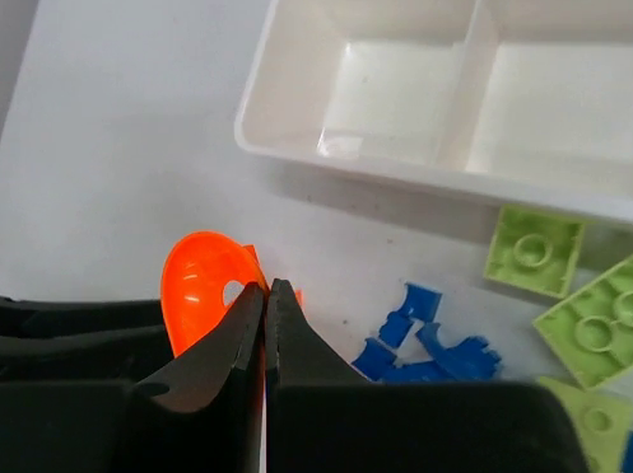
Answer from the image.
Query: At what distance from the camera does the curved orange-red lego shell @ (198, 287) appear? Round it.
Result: 15 cm
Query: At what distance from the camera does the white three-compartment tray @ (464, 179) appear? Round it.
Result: 18 cm
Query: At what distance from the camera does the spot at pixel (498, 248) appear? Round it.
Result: 21 cm
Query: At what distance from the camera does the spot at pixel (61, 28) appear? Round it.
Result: 49 cm
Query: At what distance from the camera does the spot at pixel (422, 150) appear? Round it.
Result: 26 cm
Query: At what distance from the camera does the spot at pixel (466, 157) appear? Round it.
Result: 24 cm
